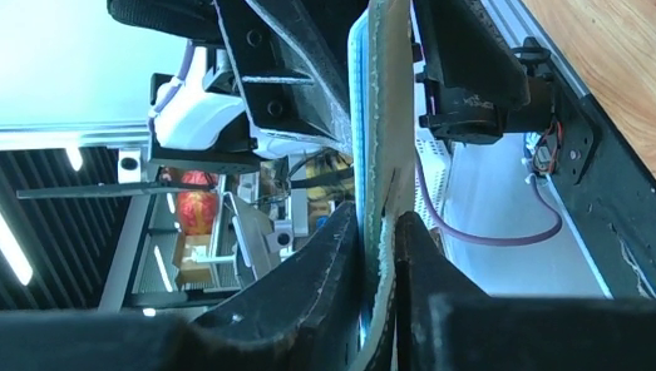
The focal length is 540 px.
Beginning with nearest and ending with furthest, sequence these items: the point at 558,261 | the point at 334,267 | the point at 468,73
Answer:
1. the point at 334,267
2. the point at 468,73
3. the point at 558,261

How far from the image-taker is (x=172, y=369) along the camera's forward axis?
0.039m

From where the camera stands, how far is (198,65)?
0.429 metres

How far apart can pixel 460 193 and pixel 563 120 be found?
0.448m

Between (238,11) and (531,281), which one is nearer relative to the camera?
(238,11)

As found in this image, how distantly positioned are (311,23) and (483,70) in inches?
2.61

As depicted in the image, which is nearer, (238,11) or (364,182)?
(364,182)

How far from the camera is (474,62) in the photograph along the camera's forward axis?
0.652 ft

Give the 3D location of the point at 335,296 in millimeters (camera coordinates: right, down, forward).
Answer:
(2, 18, 92)

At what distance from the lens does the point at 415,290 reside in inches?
3.46

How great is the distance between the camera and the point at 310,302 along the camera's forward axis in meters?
0.086

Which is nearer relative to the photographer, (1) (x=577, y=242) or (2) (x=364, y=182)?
(2) (x=364, y=182)

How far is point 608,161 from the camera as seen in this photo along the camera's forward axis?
1.534 feet

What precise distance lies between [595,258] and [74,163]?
4130mm

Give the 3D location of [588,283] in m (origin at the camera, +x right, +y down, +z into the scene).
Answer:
(0.263, 0.100, 0.519)

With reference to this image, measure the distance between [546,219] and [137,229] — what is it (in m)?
4.801

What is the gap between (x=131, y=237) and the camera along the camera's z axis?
4.986 metres

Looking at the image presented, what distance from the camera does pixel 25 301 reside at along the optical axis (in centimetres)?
382.8

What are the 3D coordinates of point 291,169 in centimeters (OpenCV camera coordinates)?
(-6.3, -3.0, 100.8)

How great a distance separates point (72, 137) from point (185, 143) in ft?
1.645

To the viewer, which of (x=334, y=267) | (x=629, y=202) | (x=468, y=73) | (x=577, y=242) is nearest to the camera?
(x=334, y=267)

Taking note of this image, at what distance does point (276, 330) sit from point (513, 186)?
683 mm

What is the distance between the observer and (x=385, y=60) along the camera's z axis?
0.118 m
